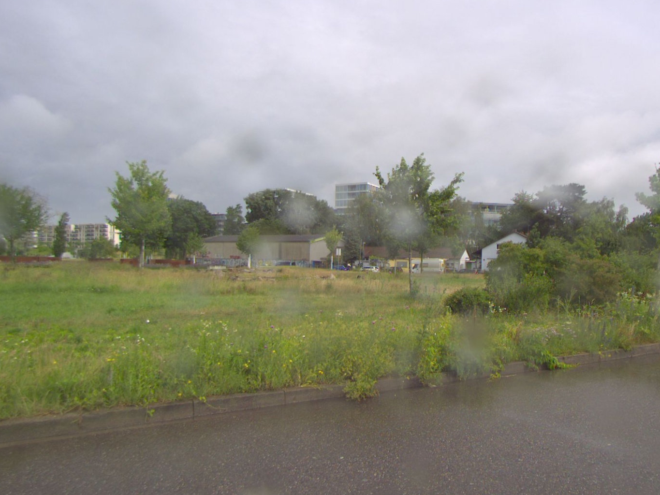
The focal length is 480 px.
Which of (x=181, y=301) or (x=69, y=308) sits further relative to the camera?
(x=181, y=301)

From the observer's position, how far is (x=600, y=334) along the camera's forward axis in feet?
27.5

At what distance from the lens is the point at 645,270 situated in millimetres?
14385

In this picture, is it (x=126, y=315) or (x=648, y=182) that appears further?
(x=648, y=182)

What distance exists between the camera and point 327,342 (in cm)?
619

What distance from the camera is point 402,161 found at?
18.1 meters

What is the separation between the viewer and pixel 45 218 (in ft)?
160

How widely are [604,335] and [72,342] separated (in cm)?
895

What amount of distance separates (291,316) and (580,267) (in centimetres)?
852

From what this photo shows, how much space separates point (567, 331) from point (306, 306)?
761 centimetres

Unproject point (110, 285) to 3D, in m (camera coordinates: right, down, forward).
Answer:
(-7.85, 1.32, 17.60)

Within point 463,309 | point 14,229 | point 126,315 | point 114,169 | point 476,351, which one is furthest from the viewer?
point 14,229

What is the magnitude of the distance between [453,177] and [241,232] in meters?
56.5

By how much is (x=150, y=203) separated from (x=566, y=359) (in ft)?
87.1

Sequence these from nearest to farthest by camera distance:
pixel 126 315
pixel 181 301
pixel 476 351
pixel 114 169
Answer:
pixel 476 351 → pixel 126 315 → pixel 181 301 → pixel 114 169

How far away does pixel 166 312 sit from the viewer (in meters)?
11.8

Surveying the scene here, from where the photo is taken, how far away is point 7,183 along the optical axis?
47.1 meters

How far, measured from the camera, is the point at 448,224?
60.1ft

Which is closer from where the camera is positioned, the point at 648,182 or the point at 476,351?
the point at 476,351

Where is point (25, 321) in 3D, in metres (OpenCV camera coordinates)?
(-5.47, 1.29, 8.90)

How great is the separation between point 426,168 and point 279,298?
715 cm

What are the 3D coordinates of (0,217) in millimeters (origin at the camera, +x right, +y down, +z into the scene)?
(-30048, -2587, 45626)

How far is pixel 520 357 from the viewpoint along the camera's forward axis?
7498 millimetres
